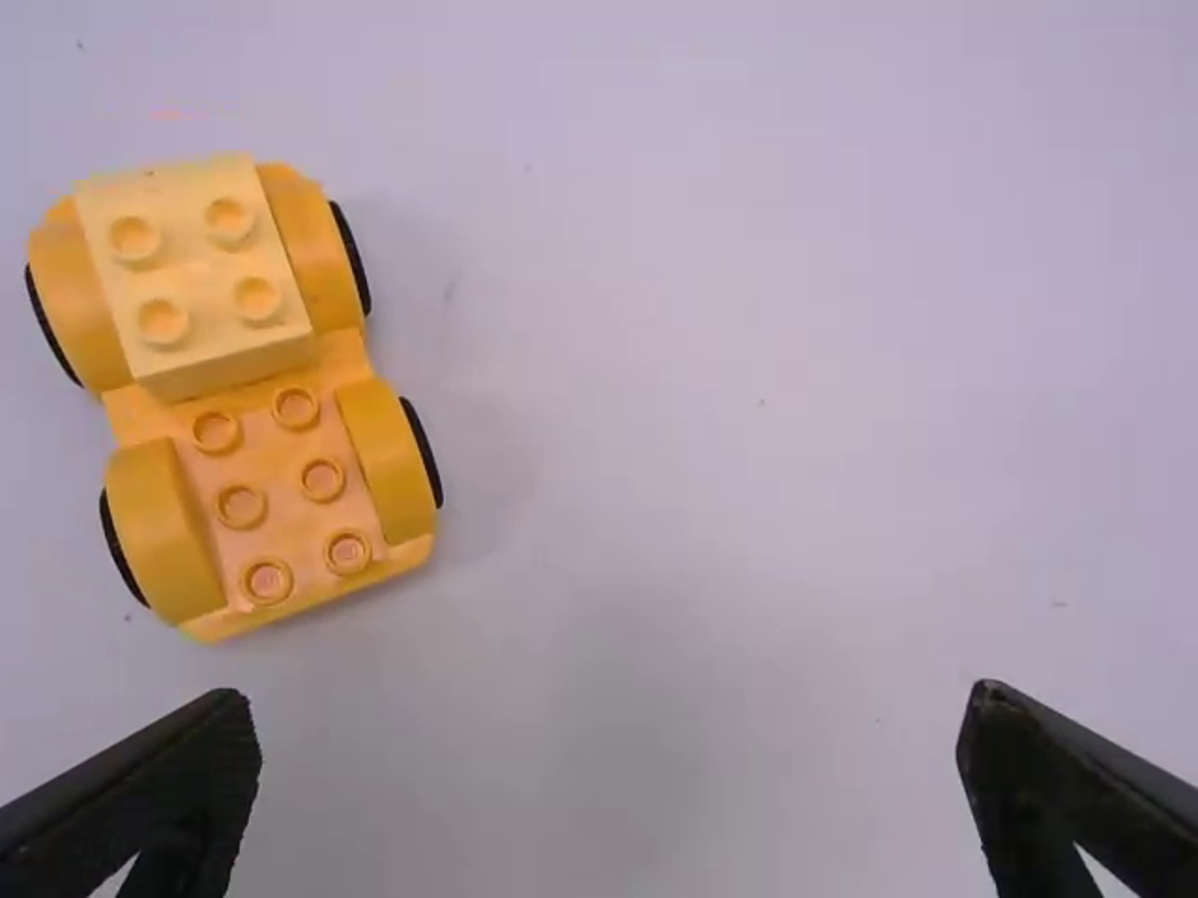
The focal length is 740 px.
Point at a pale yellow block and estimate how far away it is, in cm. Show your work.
Pixel: (201, 290)
Edge pixels: (161, 168), (234, 386)
Span in pixels = √((234 − 161)² + (386 − 168)²) = 230 px
Actual span ≈ 4.3 cm
Depth = focal length × actual span ÷ span in pixels = 740 × 4.3 ÷ 230 = 13.8 cm
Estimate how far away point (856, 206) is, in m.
0.23
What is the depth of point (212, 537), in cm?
14.1
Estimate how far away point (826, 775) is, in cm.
19.2
